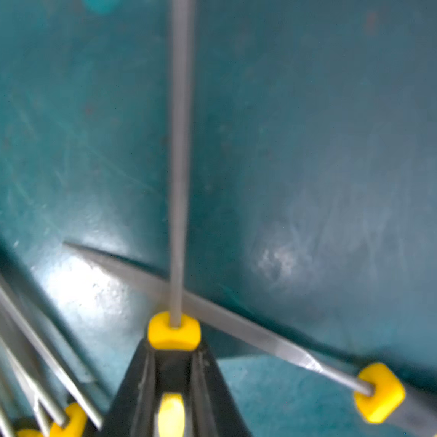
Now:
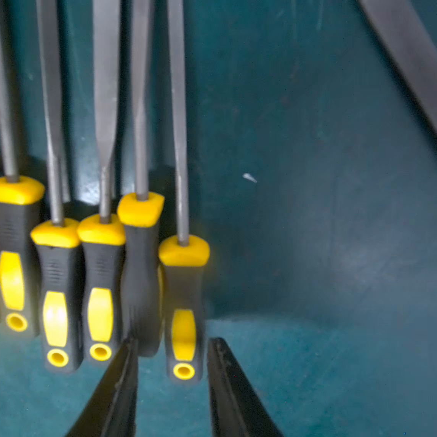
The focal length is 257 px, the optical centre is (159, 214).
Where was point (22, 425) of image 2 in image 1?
out of view
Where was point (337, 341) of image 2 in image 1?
out of view
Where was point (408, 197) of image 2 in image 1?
[258, 355]
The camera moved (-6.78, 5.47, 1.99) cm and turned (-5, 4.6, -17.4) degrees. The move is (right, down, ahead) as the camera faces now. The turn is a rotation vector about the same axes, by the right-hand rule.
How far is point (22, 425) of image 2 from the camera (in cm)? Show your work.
Match in image 1: out of view, so can't triangulate
Depth ≈ 14.9 cm
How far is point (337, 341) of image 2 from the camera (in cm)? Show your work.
Match in image 1: out of view, so can't triangulate
Depth ≈ 10.8 cm
